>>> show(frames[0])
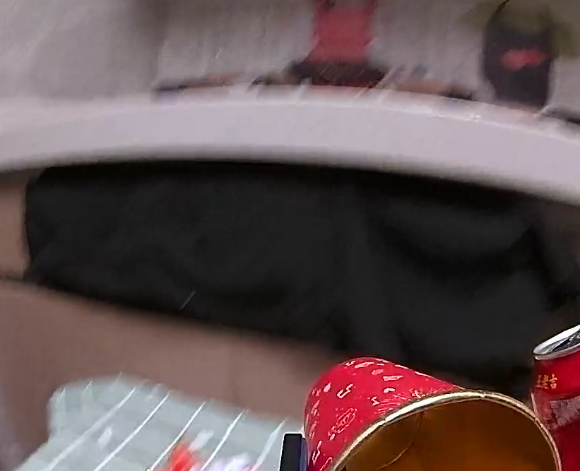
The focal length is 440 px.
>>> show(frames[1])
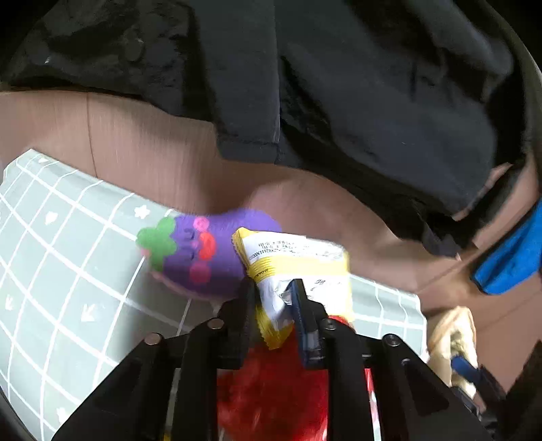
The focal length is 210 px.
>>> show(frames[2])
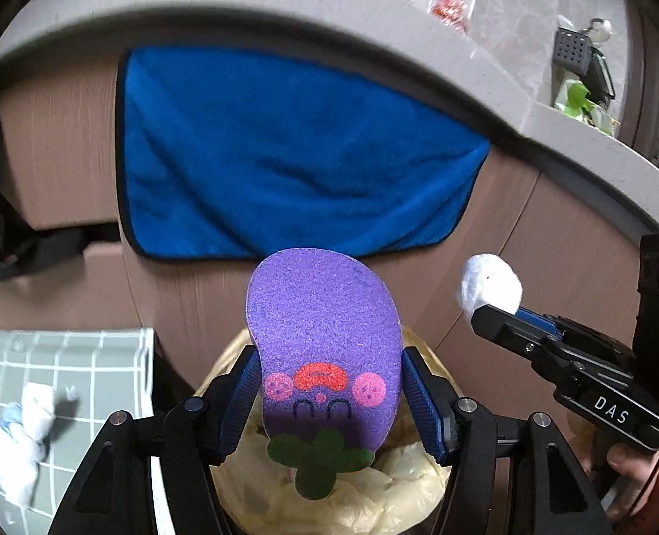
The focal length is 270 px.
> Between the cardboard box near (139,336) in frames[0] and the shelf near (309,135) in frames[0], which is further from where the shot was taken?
the cardboard box
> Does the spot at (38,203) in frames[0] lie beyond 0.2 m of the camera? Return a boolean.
true
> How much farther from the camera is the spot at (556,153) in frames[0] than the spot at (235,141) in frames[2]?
0.130 m
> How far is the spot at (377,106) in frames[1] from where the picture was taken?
around 0.077 m
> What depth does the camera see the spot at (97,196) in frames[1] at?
around 0.141 m
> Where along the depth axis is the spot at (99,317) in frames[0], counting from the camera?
around 0.507 m
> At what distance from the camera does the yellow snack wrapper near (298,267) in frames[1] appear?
around 0.125 m
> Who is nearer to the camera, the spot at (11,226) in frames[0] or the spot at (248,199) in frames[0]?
the spot at (248,199) in frames[0]
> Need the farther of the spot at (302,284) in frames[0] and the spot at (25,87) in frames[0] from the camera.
the spot at (25,87) in frames[0]
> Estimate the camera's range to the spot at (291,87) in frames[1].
around 0.080 m
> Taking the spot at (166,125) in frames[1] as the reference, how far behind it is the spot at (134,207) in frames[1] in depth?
around 0.035 m
